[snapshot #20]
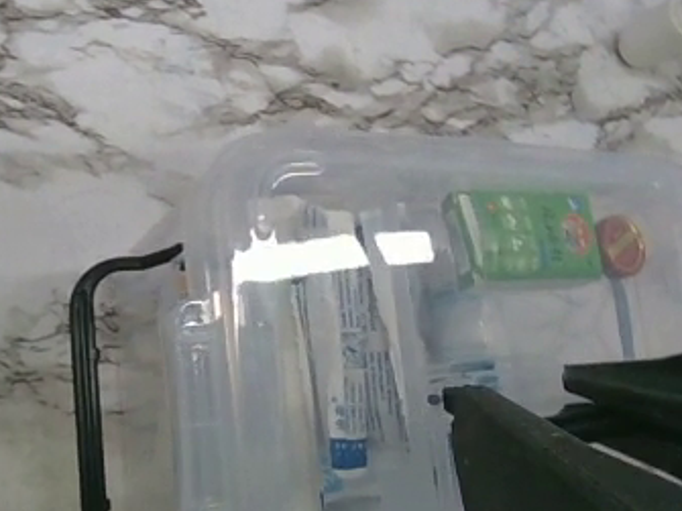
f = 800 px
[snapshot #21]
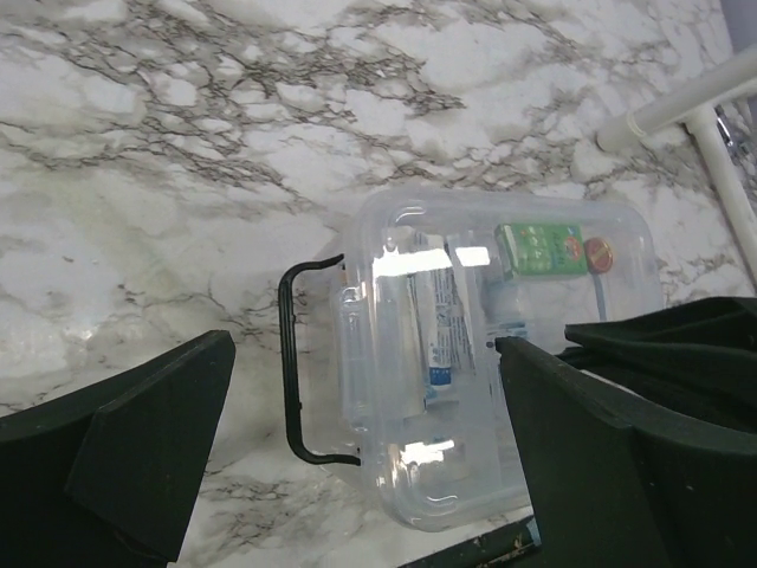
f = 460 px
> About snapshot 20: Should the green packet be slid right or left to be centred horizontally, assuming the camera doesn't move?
Left.
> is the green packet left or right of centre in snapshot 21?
Right.
